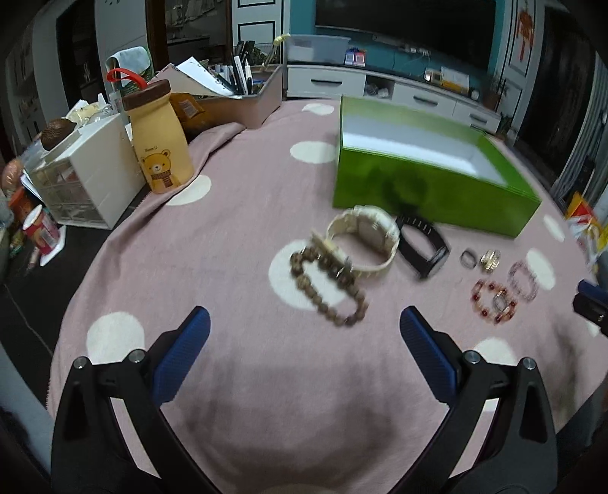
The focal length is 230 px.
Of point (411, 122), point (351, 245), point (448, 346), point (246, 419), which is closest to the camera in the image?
point (448, 346)

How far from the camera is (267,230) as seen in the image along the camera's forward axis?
22.7cm

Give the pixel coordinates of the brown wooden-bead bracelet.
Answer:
(329, 289)

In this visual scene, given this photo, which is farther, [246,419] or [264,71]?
[264,71]

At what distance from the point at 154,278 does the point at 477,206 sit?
0.343 metres

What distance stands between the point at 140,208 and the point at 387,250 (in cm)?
26.5

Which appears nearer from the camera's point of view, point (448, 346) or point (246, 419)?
point (448, 346)

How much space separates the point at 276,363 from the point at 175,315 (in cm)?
9.0

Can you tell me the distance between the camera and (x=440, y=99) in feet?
4.752

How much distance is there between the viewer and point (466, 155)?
34.8 centimetres

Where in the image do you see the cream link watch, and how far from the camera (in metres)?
[365, 239], 0.216 metres

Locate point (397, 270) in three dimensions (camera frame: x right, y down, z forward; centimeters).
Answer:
(8.6, 2.7, 20.1)

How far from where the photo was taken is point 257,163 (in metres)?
0.305

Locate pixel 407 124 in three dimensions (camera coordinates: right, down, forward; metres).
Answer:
(0.178, -0.199, 0.337)

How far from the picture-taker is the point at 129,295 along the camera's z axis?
16.9 cm

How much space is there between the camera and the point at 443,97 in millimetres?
1422

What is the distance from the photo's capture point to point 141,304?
16.5 centimetres

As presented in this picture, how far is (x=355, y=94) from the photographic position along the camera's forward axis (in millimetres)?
1548

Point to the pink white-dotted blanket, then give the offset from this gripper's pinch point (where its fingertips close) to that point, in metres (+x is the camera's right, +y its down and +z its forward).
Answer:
(243,213), offset (-0.063, -0.064, 0.111)

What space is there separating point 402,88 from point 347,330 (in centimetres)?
196.1
